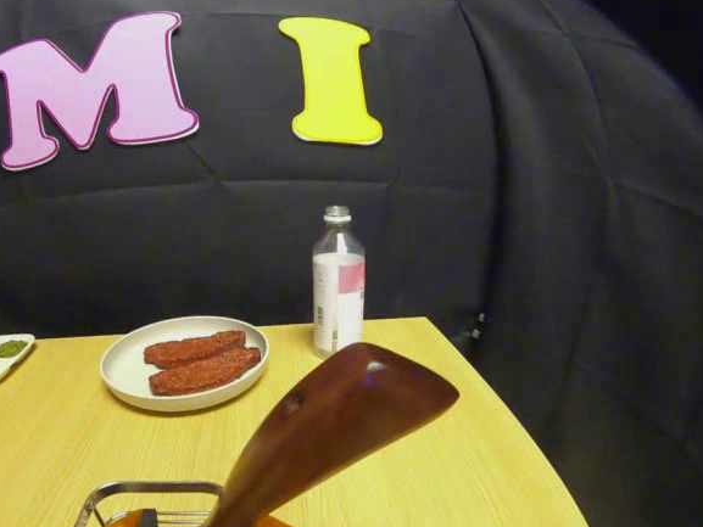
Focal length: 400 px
> What is the distance between the camera and pixel [395, 155]? I need it in meters. Round it.
Measured from the camera, pixel [395, 155] is 0.68 m away.
> the wooden spoon at pixel [313, 436] further from lens than pixel [66, 523]
Yes or no?
no
> What distance is pixel [243, 179] from the camera at? I need it in meters. Round it.
The distance between the camera and pixel [243, 179] comes out to 0.61 m.
> i need the depth for pixel [107, 225]
I need it in meters. Round it.
Pixel [107, 225] appears at a camera distance of 0.55 m.
> How far from the camera would you say pixel [123, 100] is? I need it in meters. Round it.
Pixel [123, 100] appears at a camera distance of 0.51 m.
> At what distance from the camera does pixel [79, 152] appear? I need it in meters. Round it.
From the look of it, pixel [79, 152] is 0.51 m from the camera.
